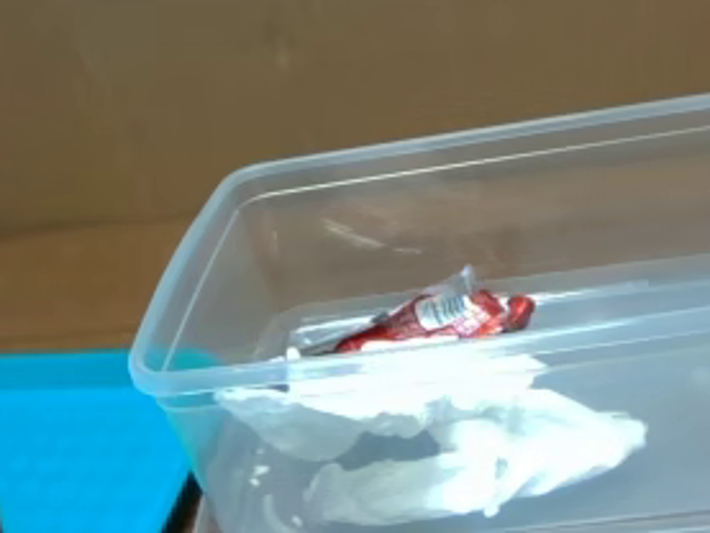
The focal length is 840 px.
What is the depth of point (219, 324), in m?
0.37
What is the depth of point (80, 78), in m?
0.63
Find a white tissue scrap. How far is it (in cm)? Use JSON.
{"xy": [542, 442], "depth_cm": 29.7}
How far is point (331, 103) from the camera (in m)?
0.61
